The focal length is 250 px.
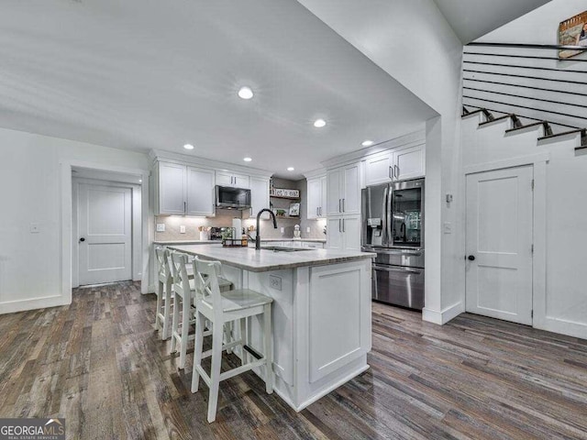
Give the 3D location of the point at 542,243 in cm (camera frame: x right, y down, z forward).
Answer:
(273, 26, 278)

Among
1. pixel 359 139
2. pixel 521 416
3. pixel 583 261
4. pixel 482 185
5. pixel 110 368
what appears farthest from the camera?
pixel 359 139

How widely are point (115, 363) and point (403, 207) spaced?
11.9 feet

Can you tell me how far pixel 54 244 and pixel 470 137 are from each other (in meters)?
6.04

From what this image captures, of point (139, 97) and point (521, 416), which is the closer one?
point (521, 416)

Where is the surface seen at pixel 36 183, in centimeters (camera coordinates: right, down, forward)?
(-368, -52, 362)

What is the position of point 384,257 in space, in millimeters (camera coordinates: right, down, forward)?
(1335, 544, 3705)

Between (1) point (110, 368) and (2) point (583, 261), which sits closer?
(1) point (110, 368)

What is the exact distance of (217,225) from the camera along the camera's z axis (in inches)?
211

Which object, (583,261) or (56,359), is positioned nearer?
(56,359)

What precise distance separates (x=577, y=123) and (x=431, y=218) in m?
1.91

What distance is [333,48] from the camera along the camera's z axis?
1.83 metres

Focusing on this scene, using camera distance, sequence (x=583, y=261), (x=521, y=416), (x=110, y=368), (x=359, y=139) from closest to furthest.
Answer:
(x=521, y=416) → (x=110, y=368) → (x=583, y=261) → (x=359, y=139)

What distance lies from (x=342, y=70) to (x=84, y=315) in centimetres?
413

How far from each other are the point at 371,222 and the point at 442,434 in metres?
2.84

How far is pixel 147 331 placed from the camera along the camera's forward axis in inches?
109

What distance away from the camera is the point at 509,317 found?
302 centimetres

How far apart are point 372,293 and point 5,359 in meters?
4.07

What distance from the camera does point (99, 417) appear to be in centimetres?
151

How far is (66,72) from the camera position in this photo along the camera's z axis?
86.6 inches

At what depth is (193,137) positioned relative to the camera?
3719 mm

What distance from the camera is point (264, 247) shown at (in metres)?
3.03

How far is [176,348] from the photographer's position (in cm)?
233
